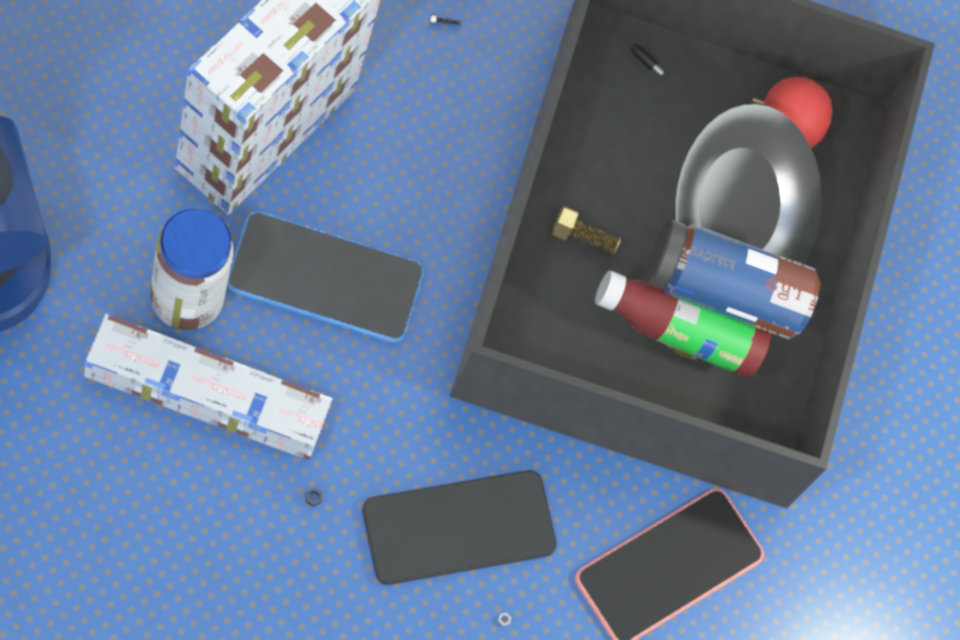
(1) Quick one: depth of the jar located at (x=733, y=279), in meters? No need to be exact. Reply in plain English.
Solution: Approximately 2.2 metres.
(2) What is the distance between the camera and the phone located at (x=458, y=527), in meters? No need to be exact. Reply in plain English.
Solution: About 2.2 metres from the camera.
(3) Give me the range from the camera to pixel (x=95, y=229). (in meters) No need to be exact. Reply in plain English.
Solution: Roughly 2.3 metres.
(4) I need to know which is nearer the camera, pixel (x=9, y=193) or pixel (x=500, y=54). Reply in plain English.
Solution: pixel (x=9, y=193)
(5) what is distance of pixel (x=829, y=615) to the camera
(in meters) No need to be exact. Reply in plain English.
Solution: Close to 2.3 metres.
(6) Is pixel (x=623, y=580) out past 1 metre from the camera?
Solution: yes
(7) What's the 3D distance the phone located at (x=458, y=527) to the jar located at (x=733, y=279), in meters? No need to be exact. Reply in plain English.
Solution: Approximately 0.3 metres.
(8) need distance pixel (x=829, y=615) to pixel (x=95, y=229)
(in meters) No need to be exact. Reply in plain English.
Solution: It's about 0.7 metres.
